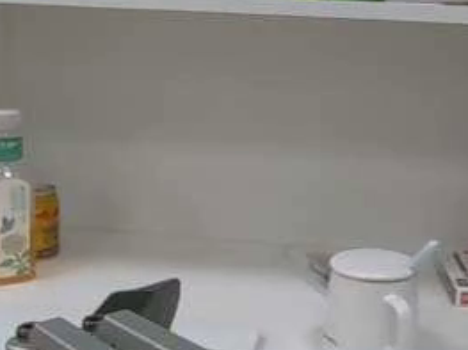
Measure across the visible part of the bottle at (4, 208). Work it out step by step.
Actual size ≈ 20.1 cm
Opposite edges: (2, 111), (7, 283)
Size in the image = √((7 - 2)² + (283 - 111)²) = 172 px
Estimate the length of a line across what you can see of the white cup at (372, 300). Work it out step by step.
Actual size ≈ 8.2 cm
Opposite edges: (328, 300), (415, 300)
Size in the image = 415 - 328 = 87 px
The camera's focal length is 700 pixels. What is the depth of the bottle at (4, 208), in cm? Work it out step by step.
Depth = focal length × actual size / size in the image = 700 × 20.1 / 172 = 81.8 cm
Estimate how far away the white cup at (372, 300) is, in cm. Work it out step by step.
Depth = focal length × actual size / size in the image = 700 × 8.2 / 87 = 66.0 cm
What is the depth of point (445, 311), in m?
0.798
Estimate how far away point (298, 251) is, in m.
0.977
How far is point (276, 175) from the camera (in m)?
0.997
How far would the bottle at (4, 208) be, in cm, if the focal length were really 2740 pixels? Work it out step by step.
Depth = focal length × actual size / size in the image = 2740 × 20.1 / 172 = 320.2 cm
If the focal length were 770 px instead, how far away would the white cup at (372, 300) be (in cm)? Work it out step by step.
Depth = focal length × actual size / size in the image = 770 × 8.2 / 87 = 72.6 cm
